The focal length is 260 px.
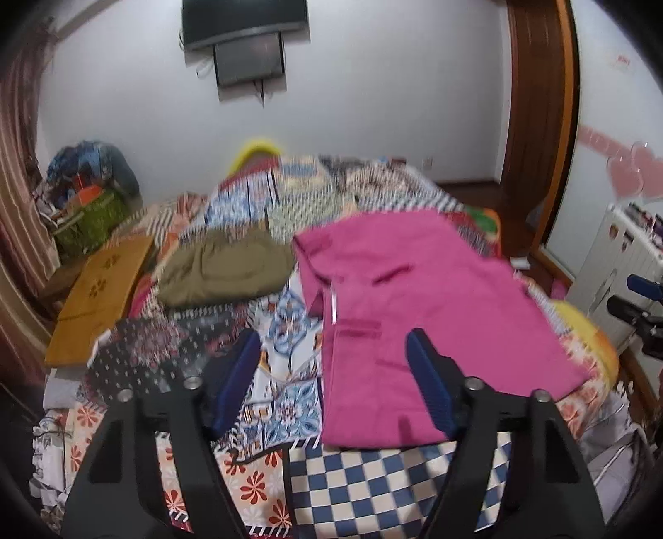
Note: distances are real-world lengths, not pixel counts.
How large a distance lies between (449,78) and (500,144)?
0.844 meters

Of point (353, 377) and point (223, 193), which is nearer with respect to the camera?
point (353, 377)

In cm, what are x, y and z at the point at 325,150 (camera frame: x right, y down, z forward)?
(-4.9, -77.3, 156.2)

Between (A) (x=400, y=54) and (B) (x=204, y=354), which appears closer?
(B) (x=204, y=354)

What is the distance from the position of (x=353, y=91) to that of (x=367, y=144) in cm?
39.5

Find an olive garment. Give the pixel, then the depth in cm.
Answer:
[223,270], 43.2 cm

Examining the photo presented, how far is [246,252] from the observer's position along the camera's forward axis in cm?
48.4

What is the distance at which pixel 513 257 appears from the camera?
1.215 metres

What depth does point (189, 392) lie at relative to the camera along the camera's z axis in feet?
0.211

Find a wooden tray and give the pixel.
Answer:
(99, 299)

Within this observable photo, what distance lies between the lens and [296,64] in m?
1.150

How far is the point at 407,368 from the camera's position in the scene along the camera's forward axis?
0.690 feet

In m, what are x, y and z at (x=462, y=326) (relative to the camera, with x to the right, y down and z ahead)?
(0.141, 0.064, 0.247)

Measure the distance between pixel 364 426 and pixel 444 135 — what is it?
208.7cm

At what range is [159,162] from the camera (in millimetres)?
1259

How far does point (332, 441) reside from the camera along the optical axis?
0.153 m

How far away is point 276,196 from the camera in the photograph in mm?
691

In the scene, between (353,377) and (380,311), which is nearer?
(353,377)

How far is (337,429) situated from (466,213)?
53.9cm
